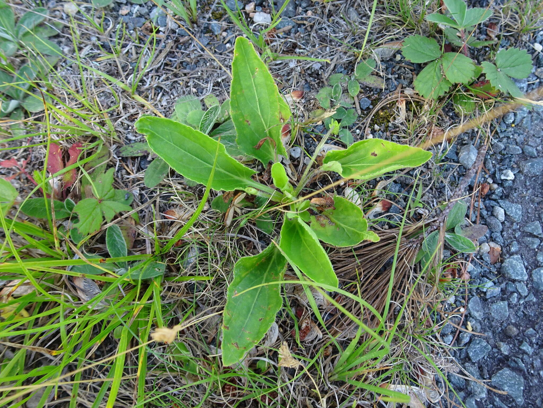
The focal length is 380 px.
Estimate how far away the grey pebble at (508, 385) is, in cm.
25.3
